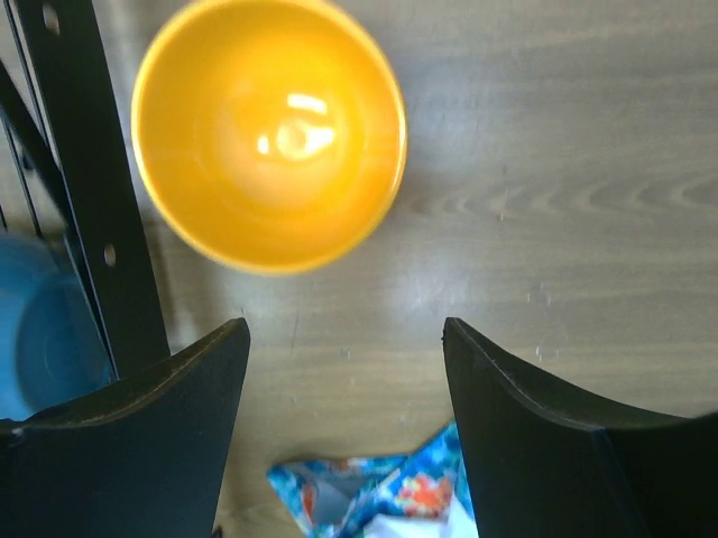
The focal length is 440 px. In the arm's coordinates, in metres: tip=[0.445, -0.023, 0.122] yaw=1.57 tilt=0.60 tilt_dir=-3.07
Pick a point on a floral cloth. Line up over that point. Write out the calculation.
Floral cloth: at (332, 498)
Going straight down, the gripper lands at: (359, 256)
Gap right in the image ≈ -0.018 m
Gap up in the image ≈ -0.152 m
Image right, in the arm's axes = (cos(yaw), sin(yaw)) = (cos(1.57), sin(1.57)) = (0.001, 1.000)
Image up, in the arm's axes = (-sin(yaw), cos(yaw)) = (-1.000, 0.001)
Move = gap right × image right + gap up × image up = -0.018 × (0.001, 1.000) + (-0.152) × (-1.000, 0.001) = (0.152, -0.018) m
Goal = tip + move = (0.445, -0.023) + (0.152, -0.018) = (0.597, -0.041) m
Length of the move = √(0.152² + (-0.018)²) = 0.153 m
Already lined up (within 0.02 m)? 0.153 ≥ 0.02, so no
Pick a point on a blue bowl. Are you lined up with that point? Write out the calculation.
Blue bowl: at (53, 355)
Going straight down, the gripper lands at: (359, 256)
Gap right in the image ≈ -0.130 m
Gap up in the image ≈ -0.025 m
Image right, in the arm's axes = (cos(yaw), sin(yaw)) = (cos(1.57), sin(1.57)) = (0.001, 1.000)
Image up, in the arm's axes = (-sin(yaw), cos(yaw)) = (-1.000, 0.001)
Move = gap right × image right + gap up × image up = -0.130 × (0.001, 1.000) + (-0.025) × (-1.000, 0.001) = (0.025, -0.130) m
Goal = tip + move = (0.445, -0.023) + (0.025, -0.130) = (0.470, -0.153) m
Length of the move = √(0.025² + (-0.130)²) = 0.132 m
Lined up (within 0.02 m)? 0.132 ≥ 0.02, so no
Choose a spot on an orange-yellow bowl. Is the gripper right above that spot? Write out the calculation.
Orange-yellow bowl: at (270, 120)
Going straight down, the gripper lands at: (359, 256)
Gap right in the image ≈ -0.042 m
Gap up in the image ≈ 0.073 m
Image right, in the arm's axes = (cos(yaw), sin(yaw)) = (cos(1.57), sin(1.57)) = (0.001, 1.000)
Image up, in the arm's axes = (-sin(yaw), cos(yaw)) = (-1.000, 0.001)
Move = gap right × image right + gap up × image up = -0.042 × (0.001, 1.000) + 0.073 × (-1.000, 0.001) = (-0.073, -0.042) m
Goal = tip + move = (0.445, -0.023) + (-0.073, -0.042) = (0.372, -0.065) m
Length of the move = √((-0.073)² + (-0.042)²) = 0.084 m
Lined up (within 0.02 m)? 0.084 ≥ 0.02, so no
